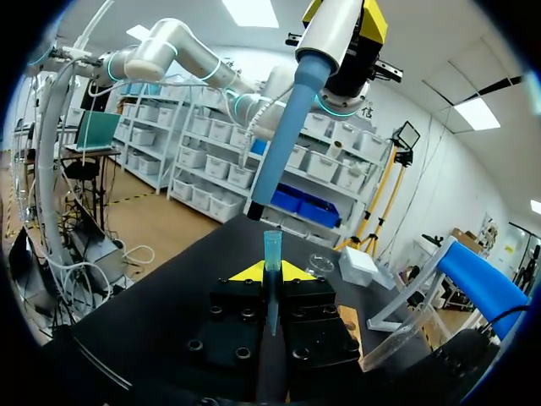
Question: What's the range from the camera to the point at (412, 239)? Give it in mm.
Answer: 2067mm

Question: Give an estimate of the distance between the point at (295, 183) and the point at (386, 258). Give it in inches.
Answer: 70.6in

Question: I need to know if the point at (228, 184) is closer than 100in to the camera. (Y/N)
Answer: Y

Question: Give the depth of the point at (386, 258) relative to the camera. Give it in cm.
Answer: 218.9cm

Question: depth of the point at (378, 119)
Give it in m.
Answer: 1.952m

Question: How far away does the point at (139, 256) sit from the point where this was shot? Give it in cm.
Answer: 105.9cm

